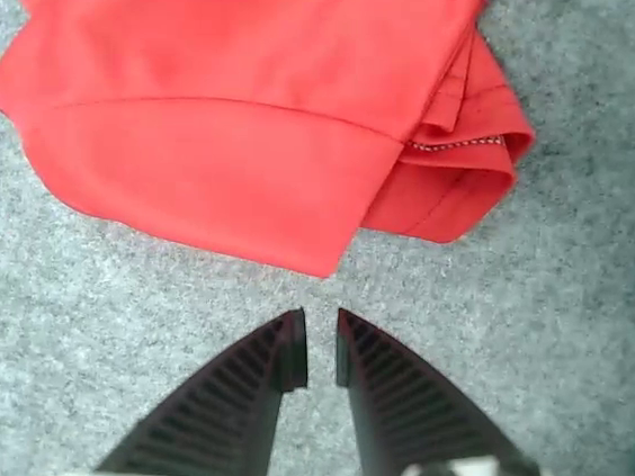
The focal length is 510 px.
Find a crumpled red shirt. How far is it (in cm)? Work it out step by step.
Pixel: (259, 114)
Endpoints: (12, 122), (526, 122)
Size in the image = 526 - 12 = 514 px
Physical size ≈ 17.5 cm
Distance = focal length · physical size / size in the image = 510 · 17.5 / 514 = 17.4 cm
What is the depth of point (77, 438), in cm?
23.1
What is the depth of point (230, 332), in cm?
21.7
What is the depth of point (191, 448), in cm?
8.5
